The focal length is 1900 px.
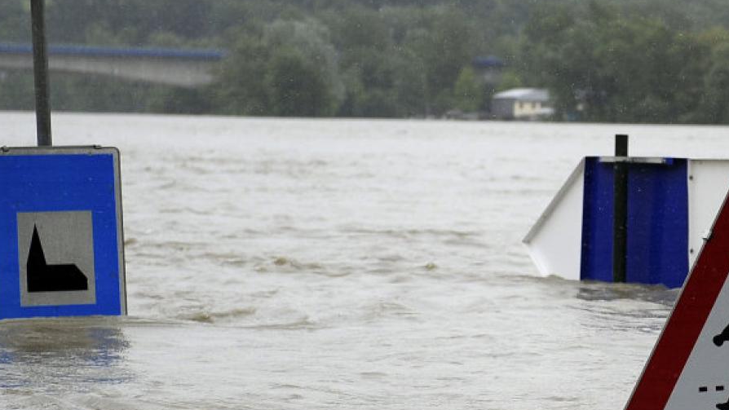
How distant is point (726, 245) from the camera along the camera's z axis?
6.42 meters

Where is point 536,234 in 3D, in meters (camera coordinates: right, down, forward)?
(1.37, 0.24, 15.15)

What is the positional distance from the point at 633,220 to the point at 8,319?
528 cm

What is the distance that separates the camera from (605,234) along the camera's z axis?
1430 cm

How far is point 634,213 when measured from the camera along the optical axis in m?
14.1

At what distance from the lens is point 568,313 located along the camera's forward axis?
1208 centimetres

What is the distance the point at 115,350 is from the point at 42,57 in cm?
227

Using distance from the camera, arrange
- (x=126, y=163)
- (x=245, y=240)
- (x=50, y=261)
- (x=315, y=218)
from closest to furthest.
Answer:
(x=50, y=261), (x=245, y=240), (x=315, y=218), (x=126, y=163)

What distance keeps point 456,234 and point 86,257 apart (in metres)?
9.69

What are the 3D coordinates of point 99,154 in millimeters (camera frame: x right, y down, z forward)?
(-1452, -278, 10573)

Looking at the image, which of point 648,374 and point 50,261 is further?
point 50,261

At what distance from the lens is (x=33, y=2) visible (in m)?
10.9

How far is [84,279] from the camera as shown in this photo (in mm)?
10827

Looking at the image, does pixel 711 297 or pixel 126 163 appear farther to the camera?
pixel 126 163

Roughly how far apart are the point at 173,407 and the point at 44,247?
3.07 meters

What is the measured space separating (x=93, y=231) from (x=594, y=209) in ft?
16.5

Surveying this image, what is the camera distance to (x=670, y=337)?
6.45 metres

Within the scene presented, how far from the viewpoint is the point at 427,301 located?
42.0 ft

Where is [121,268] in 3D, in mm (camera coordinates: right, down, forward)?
(-1368, 359, 10859)

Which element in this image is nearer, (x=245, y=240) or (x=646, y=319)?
(x=646, y=319)

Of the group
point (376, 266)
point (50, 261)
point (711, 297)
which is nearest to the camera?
point (711, 297)

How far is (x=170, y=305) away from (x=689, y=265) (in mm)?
3979

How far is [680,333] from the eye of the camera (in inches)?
254
